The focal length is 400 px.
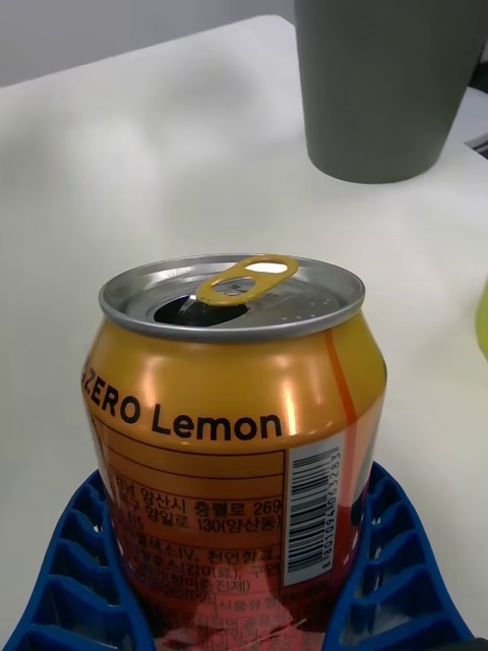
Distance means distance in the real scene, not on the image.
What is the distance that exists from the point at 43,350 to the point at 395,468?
0.301 meters

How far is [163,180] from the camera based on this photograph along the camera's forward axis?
0.511m

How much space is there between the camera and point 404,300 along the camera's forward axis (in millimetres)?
342

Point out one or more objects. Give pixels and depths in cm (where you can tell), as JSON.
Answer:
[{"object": "can", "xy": [237, 427]}, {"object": "gray bin", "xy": [381, 86], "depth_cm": 36.0}]

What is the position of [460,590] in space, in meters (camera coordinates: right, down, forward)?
(0.120, 0.142, 0.215)

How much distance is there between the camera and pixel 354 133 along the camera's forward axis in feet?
1.336

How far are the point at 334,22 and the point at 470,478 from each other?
372 mm

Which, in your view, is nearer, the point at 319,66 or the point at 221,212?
the point at 319,66

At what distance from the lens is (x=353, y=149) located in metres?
0.421

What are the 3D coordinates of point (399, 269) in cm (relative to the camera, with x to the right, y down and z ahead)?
(14.6, -5.5, 36.5)

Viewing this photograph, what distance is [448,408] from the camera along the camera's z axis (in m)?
0.278

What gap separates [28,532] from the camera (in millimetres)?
257

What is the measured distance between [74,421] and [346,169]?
378 millimetres

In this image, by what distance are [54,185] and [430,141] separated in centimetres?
46.2

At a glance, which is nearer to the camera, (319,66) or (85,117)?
(319,66)

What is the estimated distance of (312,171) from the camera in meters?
0.479

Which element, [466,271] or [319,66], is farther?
[319,66]

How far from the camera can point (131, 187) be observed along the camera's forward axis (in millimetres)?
508
